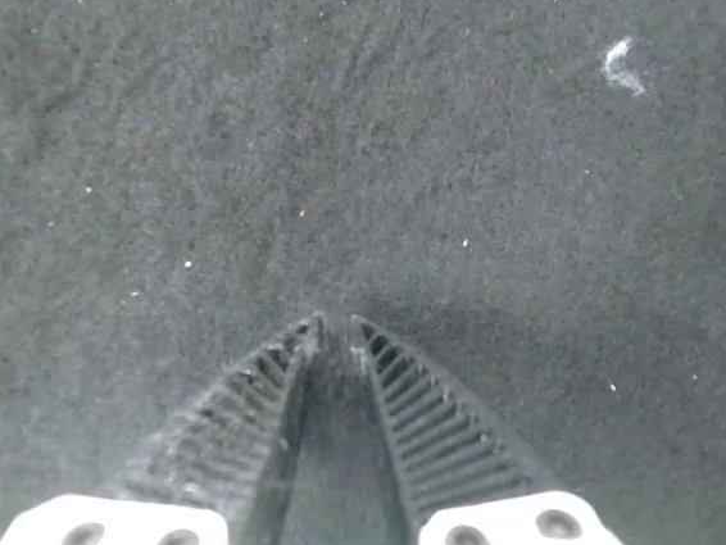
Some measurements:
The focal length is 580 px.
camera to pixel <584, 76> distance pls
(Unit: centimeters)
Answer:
13.9cm
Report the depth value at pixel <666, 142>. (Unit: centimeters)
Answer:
13.9cm
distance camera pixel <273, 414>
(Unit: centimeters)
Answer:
10.2cm
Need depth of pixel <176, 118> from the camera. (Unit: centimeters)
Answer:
13.9cm
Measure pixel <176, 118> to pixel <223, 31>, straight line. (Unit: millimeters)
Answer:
24mm
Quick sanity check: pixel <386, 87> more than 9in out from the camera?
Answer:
no
